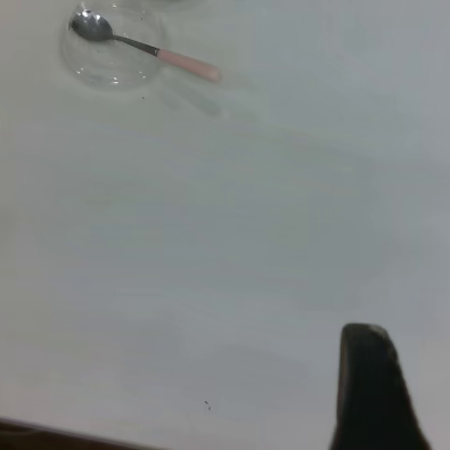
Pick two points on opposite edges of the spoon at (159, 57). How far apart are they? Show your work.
True size ≈ 13.1 cm
Endpoints: (72, 17), (216, 83)
Size in the image = √((216 − 72)² + (83 − 17)²) = 158 px
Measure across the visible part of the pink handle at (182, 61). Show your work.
True size ≈ 5.5 cm
Endpoints: (158, 52), (220, 76)
Size in the image = √((220 − 158)² + (76 − 52)²) = 66 px
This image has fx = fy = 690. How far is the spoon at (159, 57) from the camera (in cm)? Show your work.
Distance from the camera = focal length × true size / size in the image = 690 × 13.1 / 158 = 57.2 cm
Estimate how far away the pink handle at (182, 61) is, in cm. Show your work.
Distance from the camera = focal length × true size / size in the image = 690 × 5.5 / 66 = 57.5 cm
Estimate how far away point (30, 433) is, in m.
0.427
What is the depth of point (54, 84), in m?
0.547
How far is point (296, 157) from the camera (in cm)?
53.7
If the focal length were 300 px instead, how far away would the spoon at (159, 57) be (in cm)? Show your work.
Distance from the camera = focal length × true size / size in the image = 300 × 13.1 / 158 = 24.9 cm
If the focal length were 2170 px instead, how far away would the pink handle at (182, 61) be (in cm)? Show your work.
Distance from the camera = focal length × true size / size in the image = 2170 × 5.5 / 66 = 180.8 cm
